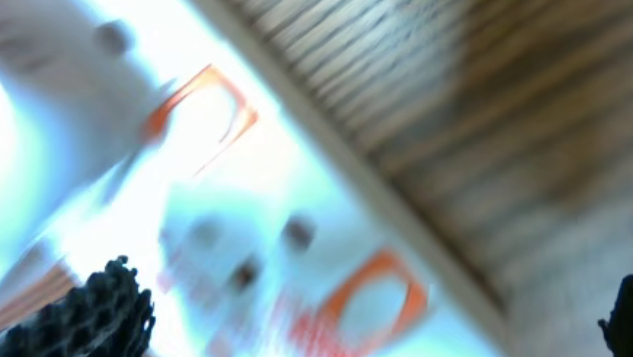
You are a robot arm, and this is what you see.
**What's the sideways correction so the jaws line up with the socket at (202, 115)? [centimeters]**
Left 3.8 centimeters

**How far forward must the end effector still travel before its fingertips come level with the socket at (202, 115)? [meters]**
About 0.018 meters

